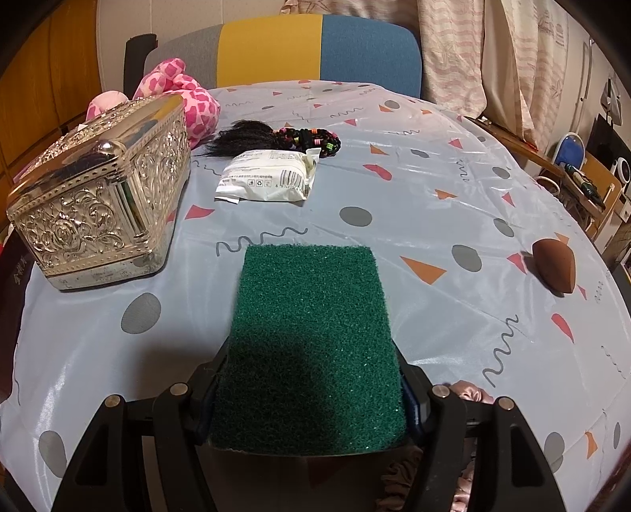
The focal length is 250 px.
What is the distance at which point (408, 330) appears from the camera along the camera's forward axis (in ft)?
0.418

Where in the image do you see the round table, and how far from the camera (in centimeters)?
[394,189], 23.9 centimeters

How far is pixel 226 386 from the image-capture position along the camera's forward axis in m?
0.075

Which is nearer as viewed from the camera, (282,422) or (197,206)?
(282,422)

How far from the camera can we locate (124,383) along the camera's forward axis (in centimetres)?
8.8

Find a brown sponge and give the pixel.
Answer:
[552,266]

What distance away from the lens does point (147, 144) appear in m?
0.114

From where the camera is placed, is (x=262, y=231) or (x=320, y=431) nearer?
(x=320, y=431)

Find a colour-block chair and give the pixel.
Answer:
[315,50]

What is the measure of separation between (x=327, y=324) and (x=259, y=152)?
20.4 cm

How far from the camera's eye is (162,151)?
14.0cm

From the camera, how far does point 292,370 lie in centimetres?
8.3

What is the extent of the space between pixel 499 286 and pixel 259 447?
0.645ft

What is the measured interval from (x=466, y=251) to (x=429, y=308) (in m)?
0.082

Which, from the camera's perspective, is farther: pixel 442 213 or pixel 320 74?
pixel 320 74

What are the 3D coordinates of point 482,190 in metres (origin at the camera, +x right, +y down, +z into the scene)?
(0.227, -0.094, 0.268)

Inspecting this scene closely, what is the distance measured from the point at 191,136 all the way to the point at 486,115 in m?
1.164

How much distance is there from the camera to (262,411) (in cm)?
7.0

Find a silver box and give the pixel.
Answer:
[96, 205]

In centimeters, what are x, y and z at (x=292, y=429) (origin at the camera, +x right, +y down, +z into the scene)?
(-0.7, 5.7, 6.6)

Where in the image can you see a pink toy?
(184, 94)

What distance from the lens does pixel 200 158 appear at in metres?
0.270
